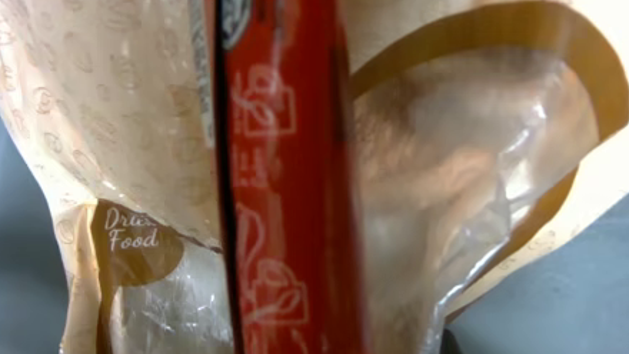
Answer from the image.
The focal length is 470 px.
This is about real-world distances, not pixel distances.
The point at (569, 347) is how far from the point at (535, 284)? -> 2.0 cm
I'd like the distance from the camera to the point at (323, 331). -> 5.4 cm
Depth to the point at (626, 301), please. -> 10.0 cm
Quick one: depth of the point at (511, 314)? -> 10.5 cm
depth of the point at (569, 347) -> 10.5 cm
